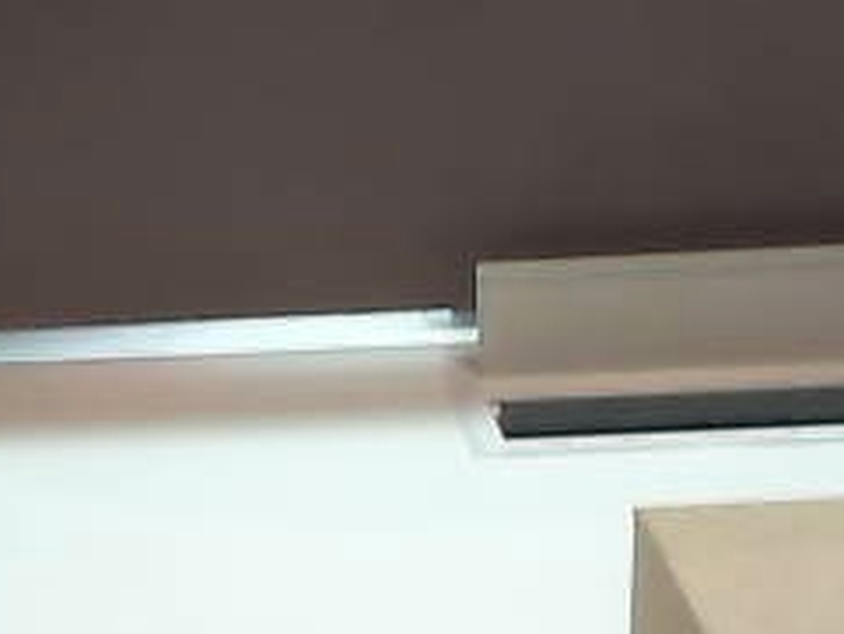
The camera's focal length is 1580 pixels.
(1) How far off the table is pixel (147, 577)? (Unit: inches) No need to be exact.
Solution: 0 in
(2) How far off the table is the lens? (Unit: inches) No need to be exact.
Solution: 10 in
